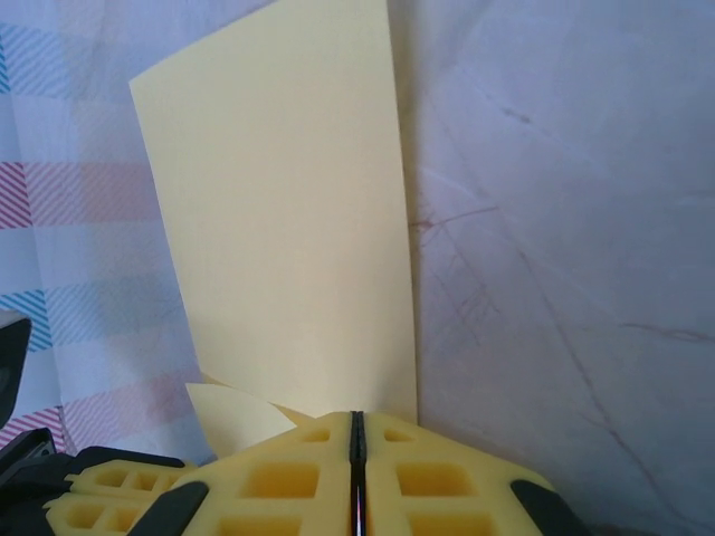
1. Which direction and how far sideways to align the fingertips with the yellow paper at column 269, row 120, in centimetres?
2 centimetres left, more or less.
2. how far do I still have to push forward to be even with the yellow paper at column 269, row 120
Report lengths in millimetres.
About 41 millimetres, forward only.
